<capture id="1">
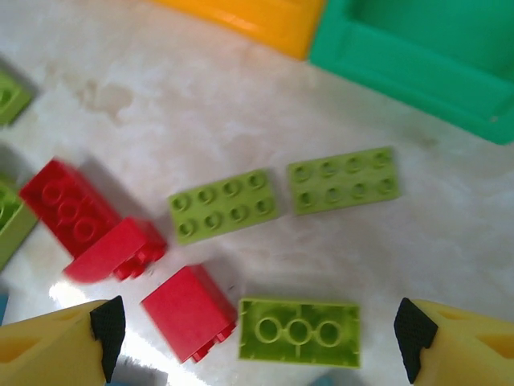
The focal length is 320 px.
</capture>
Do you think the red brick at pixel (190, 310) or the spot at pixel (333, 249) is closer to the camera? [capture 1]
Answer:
The red brick at pixel (190, 310) is closer to the camera.
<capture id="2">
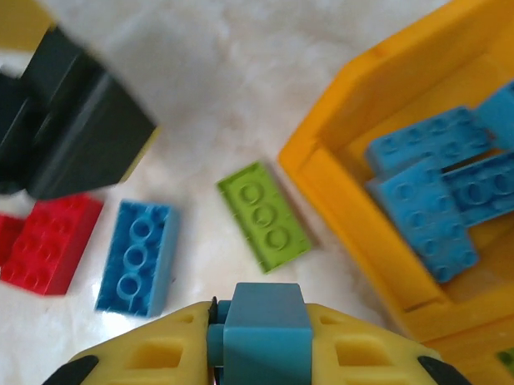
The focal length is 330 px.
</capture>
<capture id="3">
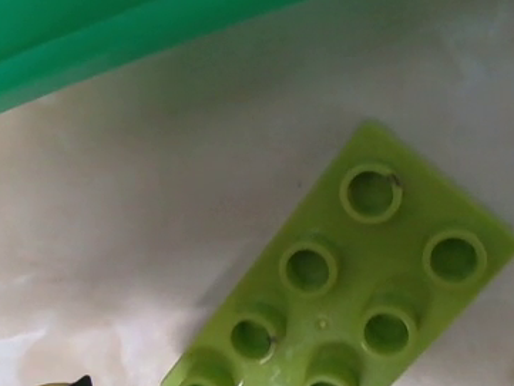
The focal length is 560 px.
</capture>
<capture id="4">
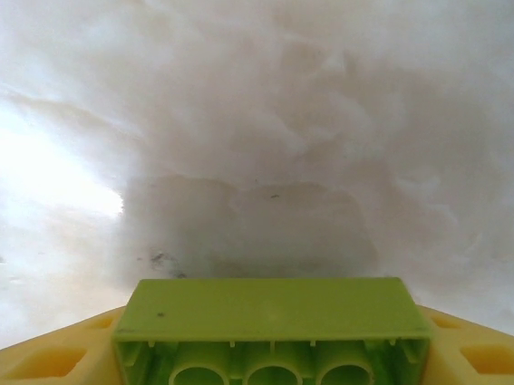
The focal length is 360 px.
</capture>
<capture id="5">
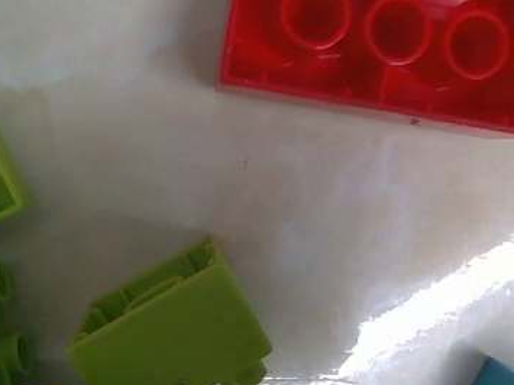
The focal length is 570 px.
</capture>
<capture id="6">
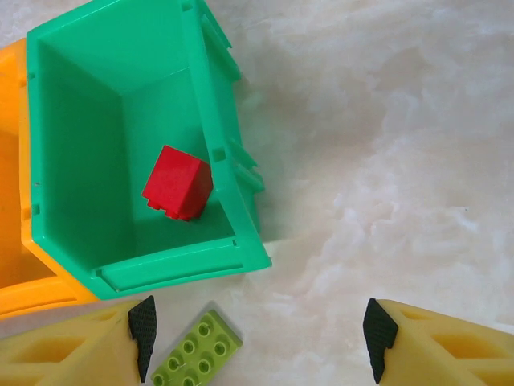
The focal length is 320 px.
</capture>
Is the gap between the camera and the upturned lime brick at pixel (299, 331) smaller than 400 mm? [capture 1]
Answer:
yep
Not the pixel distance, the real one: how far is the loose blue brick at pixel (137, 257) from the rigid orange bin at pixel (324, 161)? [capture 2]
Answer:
It's about 118 mm.
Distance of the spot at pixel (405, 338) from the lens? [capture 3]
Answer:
88 mm, roughly.
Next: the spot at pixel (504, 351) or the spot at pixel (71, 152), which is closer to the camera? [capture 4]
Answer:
I'd say the spot at pixel (504, 351).
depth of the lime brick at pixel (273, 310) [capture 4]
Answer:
Looks like 76 mm.
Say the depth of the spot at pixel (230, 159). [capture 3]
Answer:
104 mm, roughly.
